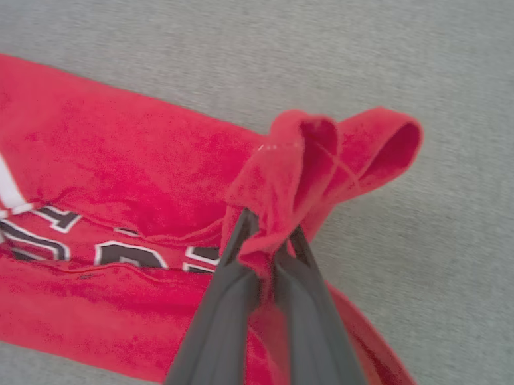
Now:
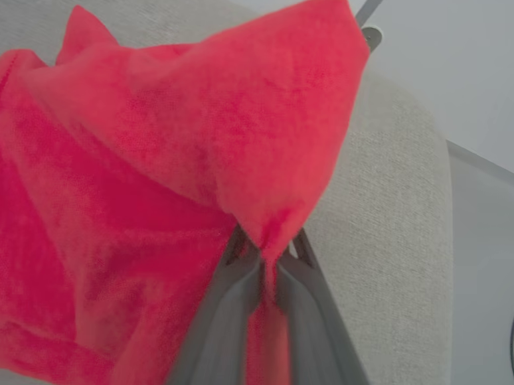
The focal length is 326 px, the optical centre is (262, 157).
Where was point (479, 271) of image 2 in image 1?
out of view
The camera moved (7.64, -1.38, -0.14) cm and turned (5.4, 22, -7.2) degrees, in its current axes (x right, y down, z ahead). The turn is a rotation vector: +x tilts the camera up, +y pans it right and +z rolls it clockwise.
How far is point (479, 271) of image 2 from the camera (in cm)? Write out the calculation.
Match in image 1: out of view, so can't triangulate
Estimated depth ≈ 68.4 cm
